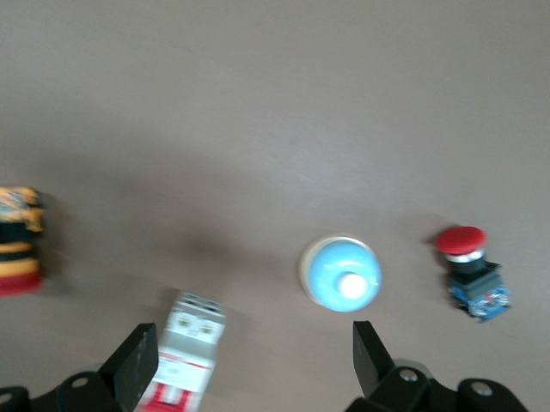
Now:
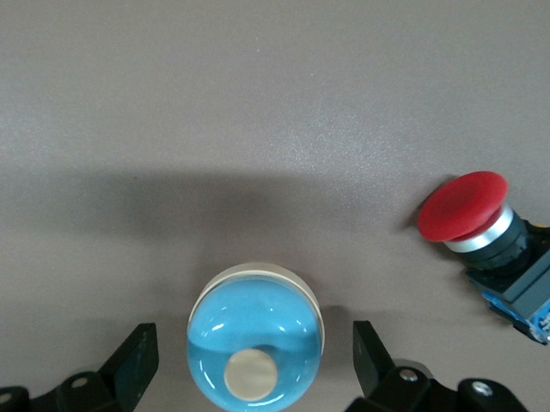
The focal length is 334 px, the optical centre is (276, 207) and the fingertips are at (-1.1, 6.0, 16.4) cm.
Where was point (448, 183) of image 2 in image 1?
[457, 227]
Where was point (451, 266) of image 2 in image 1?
[441, 269]
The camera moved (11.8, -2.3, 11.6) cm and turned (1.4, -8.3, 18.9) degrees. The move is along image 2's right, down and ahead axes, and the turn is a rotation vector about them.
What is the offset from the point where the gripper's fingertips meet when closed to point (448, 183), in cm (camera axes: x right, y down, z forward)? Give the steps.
Same point in image 1: (457, 227)
Lens distortion: small
Corrected for the turn = (457, 227) rotated by (-1.4, 8.3, -18.9) degrees = (522, 163)
Disparity in x = 522 - 448 = 74 px
Pixels from centre = 522 - 276 = 246 px
Depth = (focal length * move right - pixels from centre * move ahead) / disparity = (334 * 11.8 - 246 * 11.6) / 74 = (3941.2 - 2853.6) / 74 = 1087.6 / 74 = 14.7 cm
Right of the camera = (x - centre x) * depth / focal length = (448 - 276) * 14.7 / 334 = 7.6 cm
Down from the camera = (y - centre y) * depth / focal length = (183 - 207) * 14.7 / 334 = -1.1 cm
Offset = (right, down, depth) - fingertips = (7.6, -1.1, 14.7) - (-1.1, 6.0, 16.4) = (8.7, -7.1, -1.7) cm
Between the fingers? no
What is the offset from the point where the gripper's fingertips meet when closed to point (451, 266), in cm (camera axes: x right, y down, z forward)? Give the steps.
Same point in image 1: (441, 269)
Lens distortion: small
Corrected for the turn = (441, 269) rotated by (-1.4, 8.3, -18.9) degrees = (520, 213)
Disparity in x = 520 - 451 = 69 px
Pixels from centre = 520 - 276 = 244 px
Depth = (focal length * move right - pixels from centre * move ahead) / disparity = (334 * 11.8 - 244 * 11.6) / 69 = (3941.2 - 2830.4) / 69 = 1110.8 / 69 = 16.1 cm
Right of the camera = (x - centre x) * depth / focal length = (451 - 276) * 16.1 / 334 = 8.4 cm
Down from the camera = (y - centre y) * depth / focal length = (266 - 207) * 16.1 / 334 = 2.8 cm
Offset = (right, down, depth) - fingertips = (8.4, 2.8, 16.1) - (-1.1, 6.0, 16.4) = (9.5, -3.2, -0.3) cm
Between the fingers? no
